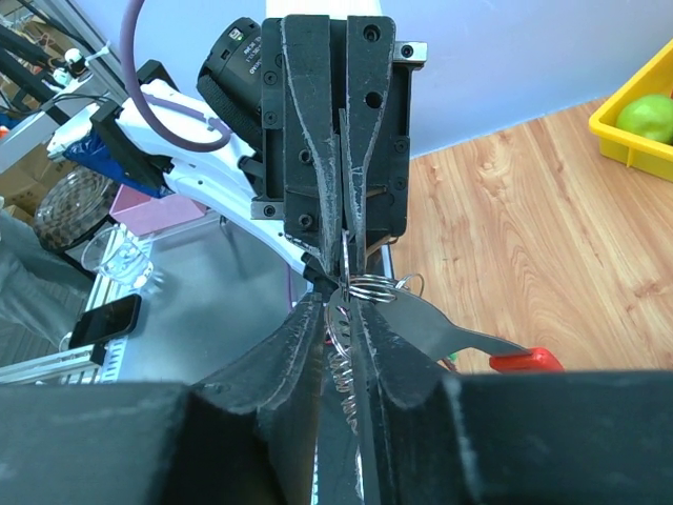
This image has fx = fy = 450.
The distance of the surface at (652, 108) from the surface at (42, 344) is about 100.6 inches.
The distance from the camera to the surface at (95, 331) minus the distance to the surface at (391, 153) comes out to 22.5 inches.
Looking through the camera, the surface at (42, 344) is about 87.2 inches away.
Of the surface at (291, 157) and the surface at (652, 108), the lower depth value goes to the surface at (291, 157).
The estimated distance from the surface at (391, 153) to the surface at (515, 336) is 15.0 inches.
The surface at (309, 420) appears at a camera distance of 4.5 inches.
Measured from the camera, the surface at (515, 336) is 20.5 inches away.
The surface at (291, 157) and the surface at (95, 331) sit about 28.6 inches from each other.
